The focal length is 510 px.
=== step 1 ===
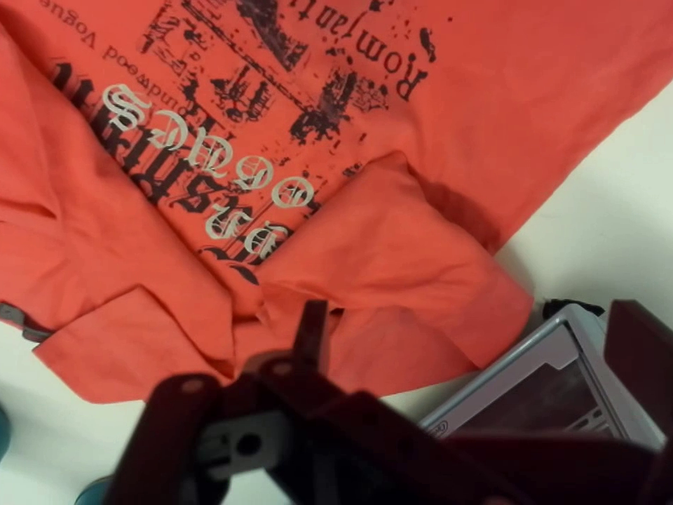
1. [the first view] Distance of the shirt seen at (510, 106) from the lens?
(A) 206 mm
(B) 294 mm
(B)
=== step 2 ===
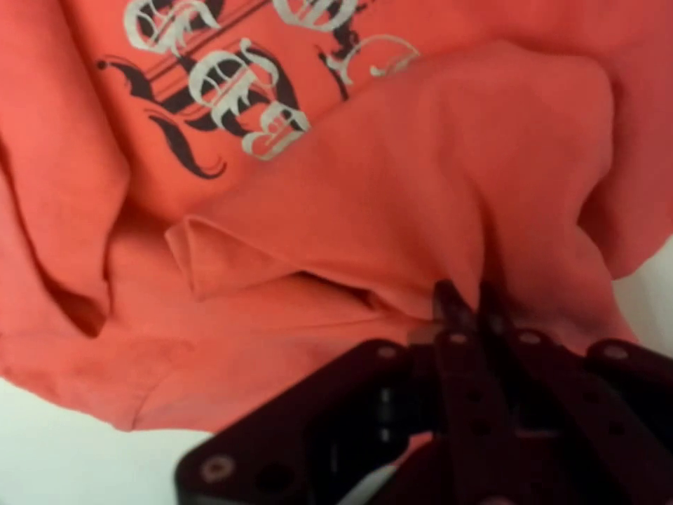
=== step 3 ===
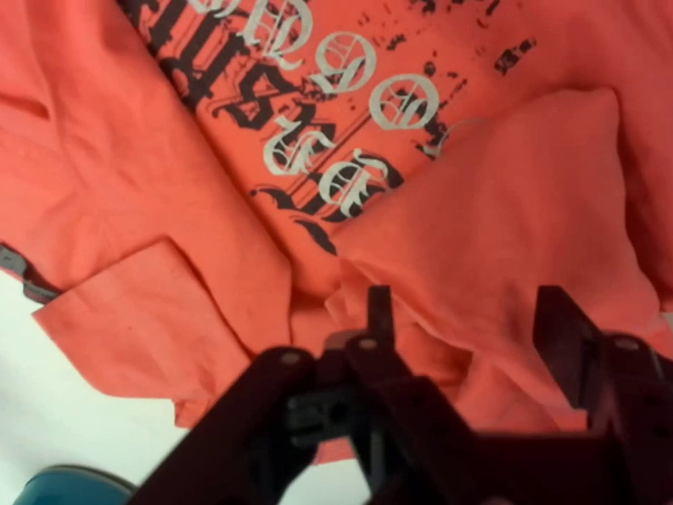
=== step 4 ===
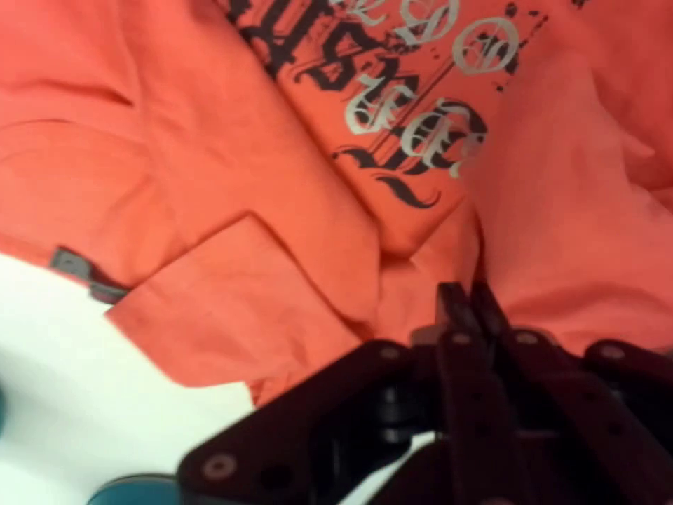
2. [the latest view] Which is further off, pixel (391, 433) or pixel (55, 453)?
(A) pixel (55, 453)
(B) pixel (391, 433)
(A)
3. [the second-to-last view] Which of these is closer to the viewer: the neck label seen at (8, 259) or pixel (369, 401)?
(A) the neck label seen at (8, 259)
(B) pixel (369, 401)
(B)
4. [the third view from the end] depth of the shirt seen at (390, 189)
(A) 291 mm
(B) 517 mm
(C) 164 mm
(C)
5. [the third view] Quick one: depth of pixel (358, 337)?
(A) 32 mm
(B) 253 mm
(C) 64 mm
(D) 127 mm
(D)
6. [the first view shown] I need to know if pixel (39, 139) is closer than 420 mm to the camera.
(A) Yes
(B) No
(A)
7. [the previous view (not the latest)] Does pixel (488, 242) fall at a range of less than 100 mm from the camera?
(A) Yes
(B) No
(B)
